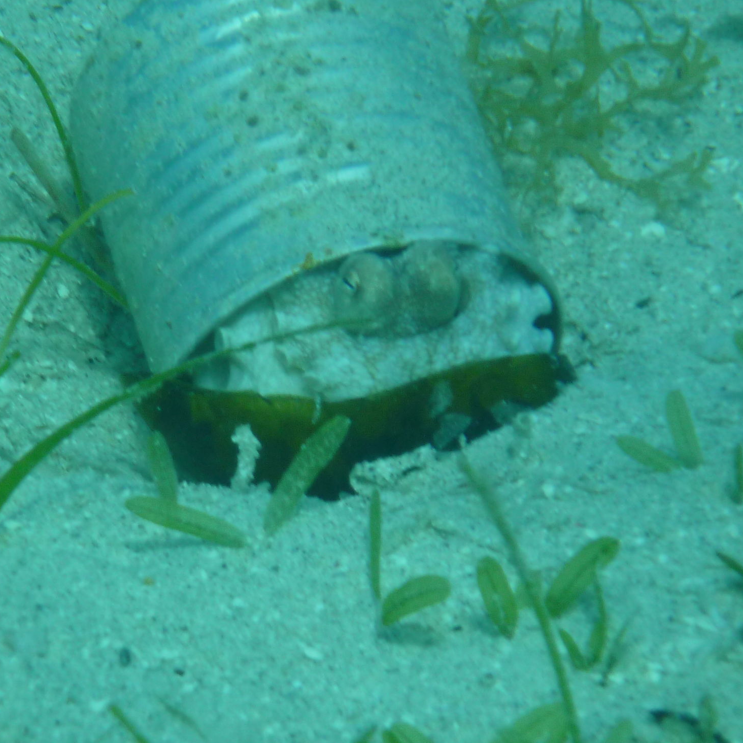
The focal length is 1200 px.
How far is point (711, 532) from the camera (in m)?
0.220
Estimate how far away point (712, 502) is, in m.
0.227
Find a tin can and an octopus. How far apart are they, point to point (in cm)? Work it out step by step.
Tin can: at (301, 182), depth ~ 24.6 cm
Octopus: at (398, 291), depth ~ 24.9 cm
Offset in the image plane ~ 3.0 cm
Depth offset = 24.9 - 24.6 = 0.3 cm
Distance = sqrt(offset in the image plane**2 + depth offset**2) = sqrt(3.0**2 + 0.3**2) = 3.0 cm
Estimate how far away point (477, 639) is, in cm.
20.9
